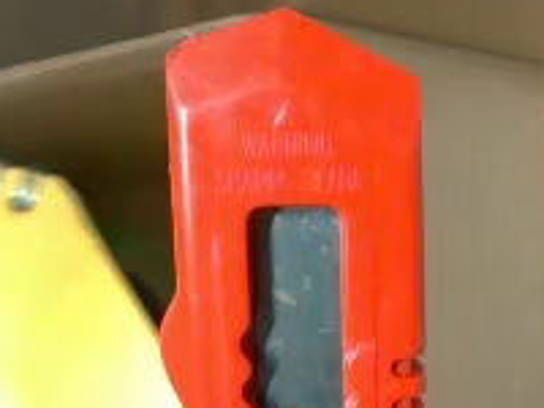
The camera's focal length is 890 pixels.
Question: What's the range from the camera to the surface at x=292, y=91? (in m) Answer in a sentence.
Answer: Measured from the camera, the surface at x=292, y=91 is 0.076 meters away.

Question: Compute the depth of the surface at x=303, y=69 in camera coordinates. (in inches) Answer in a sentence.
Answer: The surface at x=303, y=69 is at a depth of 3.0 inches.

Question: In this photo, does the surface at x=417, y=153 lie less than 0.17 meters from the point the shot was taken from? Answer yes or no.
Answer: yes

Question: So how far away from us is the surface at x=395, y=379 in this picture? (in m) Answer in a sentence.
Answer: In camera coordinates, the surface at x=395, y=379 has a depth of 0.076 meters.

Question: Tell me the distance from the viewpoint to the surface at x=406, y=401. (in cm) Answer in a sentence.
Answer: Relative to the camera, the surface at x=406, y=401 sits at a depth of 7.7 centimeters.

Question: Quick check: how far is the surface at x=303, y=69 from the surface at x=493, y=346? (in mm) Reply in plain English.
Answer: Straight-line distance, the surface at x=303, y=69 to the surface at x=493, y=346: 164 millimeters.

